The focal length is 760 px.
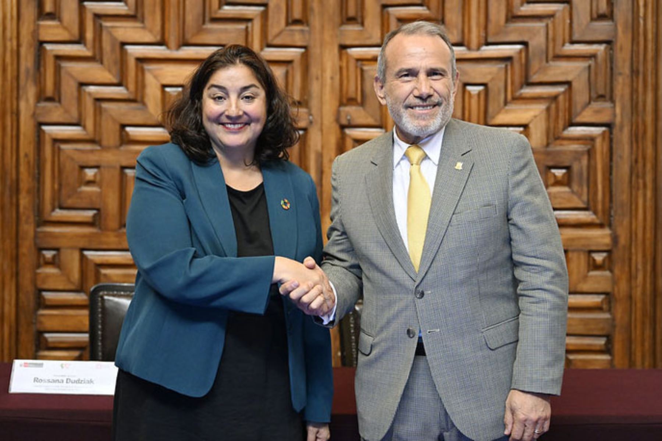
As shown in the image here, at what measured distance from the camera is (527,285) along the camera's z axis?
1.78m

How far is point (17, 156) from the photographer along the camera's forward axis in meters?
3.72

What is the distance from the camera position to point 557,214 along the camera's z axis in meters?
3.67

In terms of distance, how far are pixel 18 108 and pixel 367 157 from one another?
237cm

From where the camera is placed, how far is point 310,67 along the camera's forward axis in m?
3.69

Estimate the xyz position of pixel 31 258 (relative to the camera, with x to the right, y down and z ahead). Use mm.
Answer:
(-1478, 188, 3750)

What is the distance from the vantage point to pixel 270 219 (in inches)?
75.5

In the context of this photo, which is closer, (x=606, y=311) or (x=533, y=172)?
(x=533, y=172)

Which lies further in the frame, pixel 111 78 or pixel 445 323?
pixel 111 78

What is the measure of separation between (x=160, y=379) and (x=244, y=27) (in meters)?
2.34

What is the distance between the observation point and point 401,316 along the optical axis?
6.00 ft

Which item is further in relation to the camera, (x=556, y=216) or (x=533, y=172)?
(x=556, y=216)

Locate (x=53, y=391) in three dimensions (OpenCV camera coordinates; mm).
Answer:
(-796, 492, 2178)

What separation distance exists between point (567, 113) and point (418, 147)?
1976 mm

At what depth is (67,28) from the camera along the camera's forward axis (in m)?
3.69

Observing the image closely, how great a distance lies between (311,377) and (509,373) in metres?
0.50

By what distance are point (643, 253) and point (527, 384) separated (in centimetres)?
222

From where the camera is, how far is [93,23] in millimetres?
3693

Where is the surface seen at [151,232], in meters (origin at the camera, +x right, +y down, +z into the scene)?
(-0.43, 0.03, 1.80)

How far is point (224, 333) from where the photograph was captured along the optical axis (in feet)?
5.94

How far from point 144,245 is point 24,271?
223 cm
